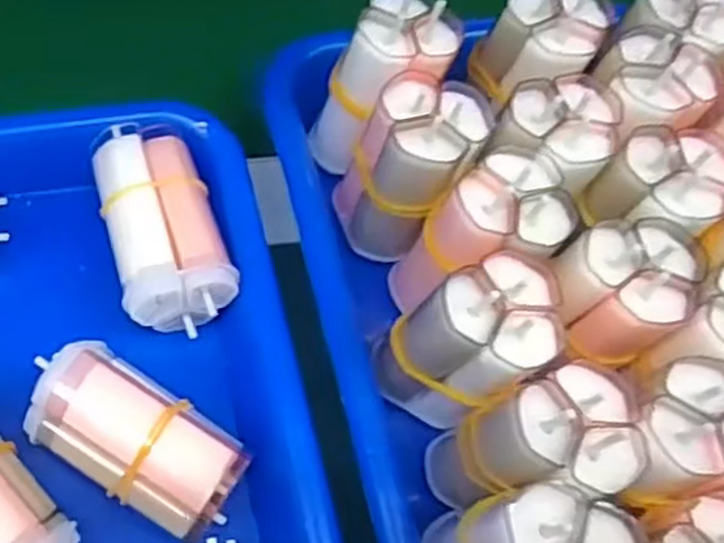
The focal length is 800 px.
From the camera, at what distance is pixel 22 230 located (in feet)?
0.919

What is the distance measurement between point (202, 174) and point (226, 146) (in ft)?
0.043

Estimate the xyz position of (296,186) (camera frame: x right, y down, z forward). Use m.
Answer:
(-0.024, -0.030, 0.286)

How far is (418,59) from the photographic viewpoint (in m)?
0.274

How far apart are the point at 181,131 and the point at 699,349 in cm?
17.4

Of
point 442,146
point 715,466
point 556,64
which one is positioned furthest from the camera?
point 556,64

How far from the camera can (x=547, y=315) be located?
0.245 metres

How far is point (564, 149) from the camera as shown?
0.902 feet

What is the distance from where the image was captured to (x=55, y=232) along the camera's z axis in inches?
11.23

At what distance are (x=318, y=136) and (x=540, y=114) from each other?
77 millimetres

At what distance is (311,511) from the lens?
0.776 feet

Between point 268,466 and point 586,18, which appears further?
point 586,18

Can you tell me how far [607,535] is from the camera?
0.214m

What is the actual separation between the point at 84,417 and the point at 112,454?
14 mm

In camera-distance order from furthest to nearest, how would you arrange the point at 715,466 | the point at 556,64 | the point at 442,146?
the point at 556,64
the point at 442,146
the point at 715,466

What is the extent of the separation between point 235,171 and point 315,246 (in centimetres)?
4.0

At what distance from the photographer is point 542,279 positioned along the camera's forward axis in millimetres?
249

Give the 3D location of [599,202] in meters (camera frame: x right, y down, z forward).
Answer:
(0.073, -0.022, 0.288)

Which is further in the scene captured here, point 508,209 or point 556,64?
point 556,64

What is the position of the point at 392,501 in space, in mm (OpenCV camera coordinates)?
(7, 68, 243)

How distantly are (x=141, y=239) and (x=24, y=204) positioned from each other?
62 mm

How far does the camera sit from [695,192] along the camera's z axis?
0.913ft

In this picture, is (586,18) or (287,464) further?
(586,18)
